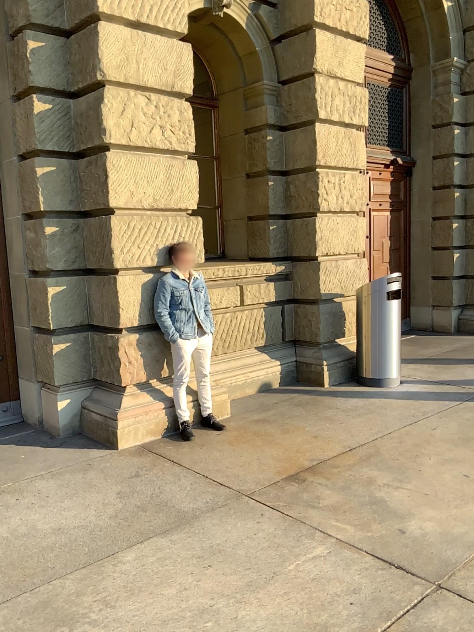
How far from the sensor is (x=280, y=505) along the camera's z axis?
3600 mm

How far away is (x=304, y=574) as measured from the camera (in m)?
2.84

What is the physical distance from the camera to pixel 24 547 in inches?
126

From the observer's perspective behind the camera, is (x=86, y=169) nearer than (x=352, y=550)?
No

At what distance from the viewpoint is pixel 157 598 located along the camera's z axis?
2710 mm

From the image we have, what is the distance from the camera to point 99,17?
15.1 ft

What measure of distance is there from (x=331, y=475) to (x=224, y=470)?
30.9 inches

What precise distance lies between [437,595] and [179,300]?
3051 mm

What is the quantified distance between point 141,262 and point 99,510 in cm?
214

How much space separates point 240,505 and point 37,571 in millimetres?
1255

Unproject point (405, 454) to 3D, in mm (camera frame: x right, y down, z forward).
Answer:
(1305, 1072, 4364)

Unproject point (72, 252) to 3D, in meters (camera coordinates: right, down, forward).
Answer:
(-1.45, -0.56, 4.98)

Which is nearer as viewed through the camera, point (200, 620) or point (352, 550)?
point (200, 620)

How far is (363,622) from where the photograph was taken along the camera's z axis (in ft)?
8.20

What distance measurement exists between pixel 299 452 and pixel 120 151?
9.49ft

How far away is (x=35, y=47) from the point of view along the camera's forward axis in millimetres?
4665

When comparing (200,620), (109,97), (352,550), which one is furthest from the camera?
(109,97)

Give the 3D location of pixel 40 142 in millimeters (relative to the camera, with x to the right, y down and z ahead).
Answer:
(-1670, -1472, 4808)

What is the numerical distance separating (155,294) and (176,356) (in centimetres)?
57

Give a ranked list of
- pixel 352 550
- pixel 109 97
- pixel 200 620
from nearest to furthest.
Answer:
1. pixel 200 620
2. pixel 352 550
3. pixel 109 97

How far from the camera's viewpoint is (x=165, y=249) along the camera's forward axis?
491 cm

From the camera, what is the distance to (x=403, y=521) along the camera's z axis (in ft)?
10.9
